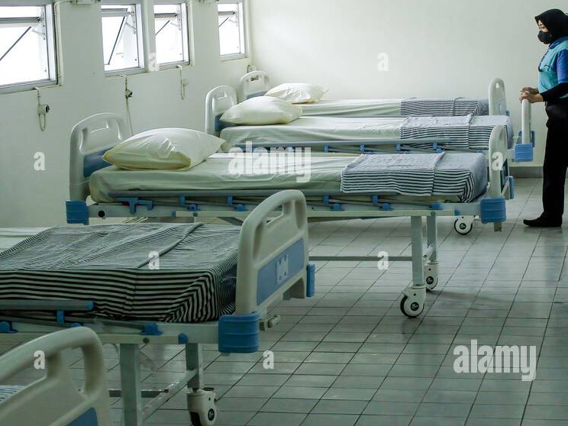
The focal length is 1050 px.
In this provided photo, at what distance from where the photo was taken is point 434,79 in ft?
32.8

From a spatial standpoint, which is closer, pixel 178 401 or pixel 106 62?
pixel 178 401

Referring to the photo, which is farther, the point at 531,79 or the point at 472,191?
the point at 531,79

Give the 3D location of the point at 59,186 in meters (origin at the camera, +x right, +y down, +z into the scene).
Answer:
(-1.44, -0.17, 6.72)

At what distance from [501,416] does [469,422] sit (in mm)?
139

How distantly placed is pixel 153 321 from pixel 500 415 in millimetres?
1456

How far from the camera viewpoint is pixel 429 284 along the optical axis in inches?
236

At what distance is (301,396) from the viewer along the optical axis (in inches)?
171

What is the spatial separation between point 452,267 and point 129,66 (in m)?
2.93

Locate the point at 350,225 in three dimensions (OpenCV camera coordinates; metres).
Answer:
(0.52, 0.10, 8.26)

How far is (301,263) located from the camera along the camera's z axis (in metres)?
4.07

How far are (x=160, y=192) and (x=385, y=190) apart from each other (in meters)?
1.22

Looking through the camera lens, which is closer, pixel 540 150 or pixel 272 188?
pixel 272 188

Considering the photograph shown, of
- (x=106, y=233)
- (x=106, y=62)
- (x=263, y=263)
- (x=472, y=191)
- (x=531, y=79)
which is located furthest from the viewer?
(x=531, y=79)

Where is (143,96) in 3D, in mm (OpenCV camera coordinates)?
(-1049, -872, 7842)

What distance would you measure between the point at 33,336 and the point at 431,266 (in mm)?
2968

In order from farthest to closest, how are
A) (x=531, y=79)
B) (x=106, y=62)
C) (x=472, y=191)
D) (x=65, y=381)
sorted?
(x=531, y=79) → (x=106, y=62) → (x=472, y=191) → (x=65, y=381)

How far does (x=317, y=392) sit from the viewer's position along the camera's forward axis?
4397mm

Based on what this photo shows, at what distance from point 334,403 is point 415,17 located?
20.9 ft

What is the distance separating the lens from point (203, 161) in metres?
6.12

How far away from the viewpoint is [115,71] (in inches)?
299

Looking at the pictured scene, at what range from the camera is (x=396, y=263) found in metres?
6.79

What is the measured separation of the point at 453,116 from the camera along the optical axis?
8.48 m
